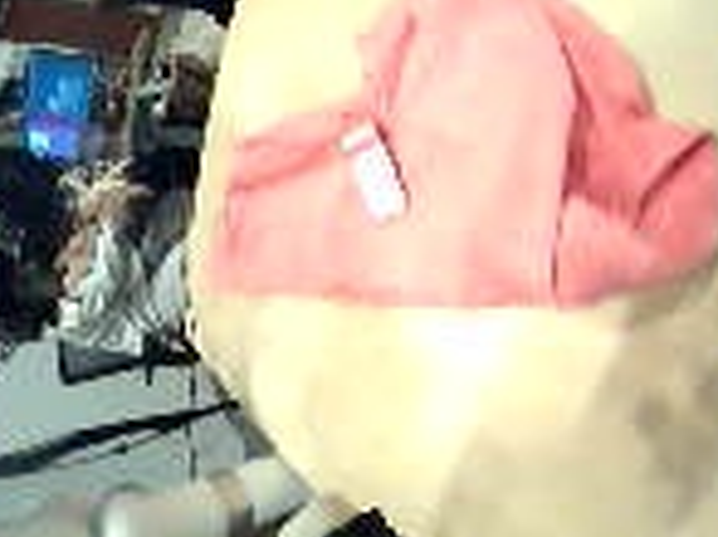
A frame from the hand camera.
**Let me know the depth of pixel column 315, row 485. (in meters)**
0.460

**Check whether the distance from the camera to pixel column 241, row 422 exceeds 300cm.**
nope

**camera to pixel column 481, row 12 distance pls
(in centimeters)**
25.4

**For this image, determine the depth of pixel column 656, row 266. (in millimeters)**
111

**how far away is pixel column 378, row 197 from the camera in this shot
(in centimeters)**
33.0

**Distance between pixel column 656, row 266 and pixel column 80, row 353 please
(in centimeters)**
196.7

